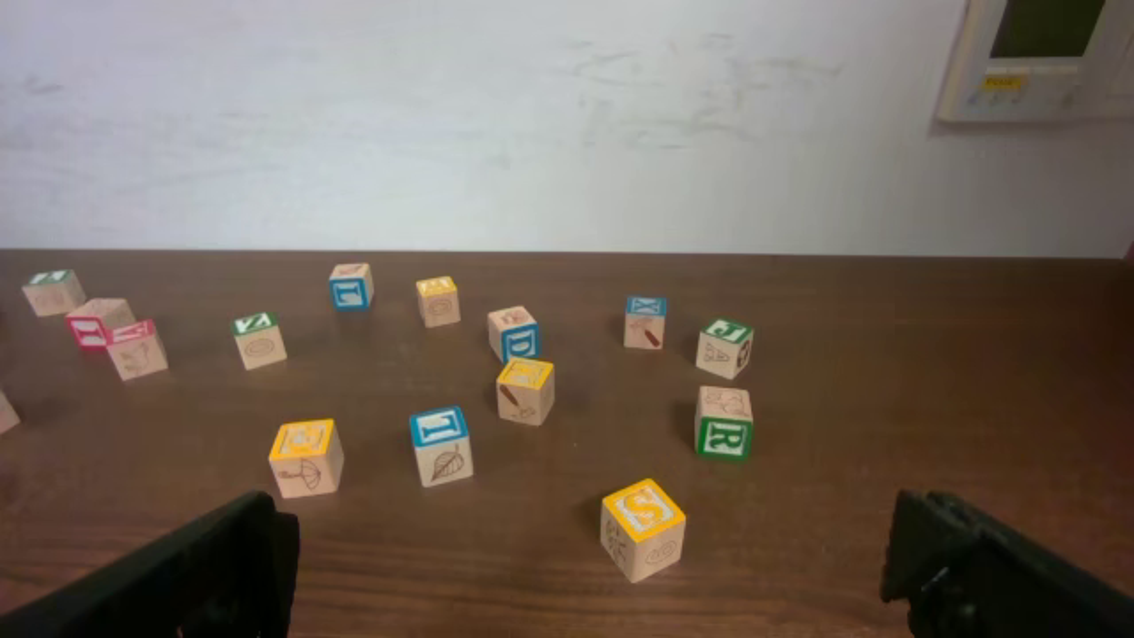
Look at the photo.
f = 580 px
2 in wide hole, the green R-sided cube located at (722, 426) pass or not yep
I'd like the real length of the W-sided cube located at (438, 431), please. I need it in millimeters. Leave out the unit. 41
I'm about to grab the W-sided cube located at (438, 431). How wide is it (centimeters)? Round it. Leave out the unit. 3
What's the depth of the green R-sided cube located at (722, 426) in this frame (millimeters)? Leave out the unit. 336
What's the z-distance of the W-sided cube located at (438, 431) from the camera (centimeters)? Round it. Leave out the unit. 32
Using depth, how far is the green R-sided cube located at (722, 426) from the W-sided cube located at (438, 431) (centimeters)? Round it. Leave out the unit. 16
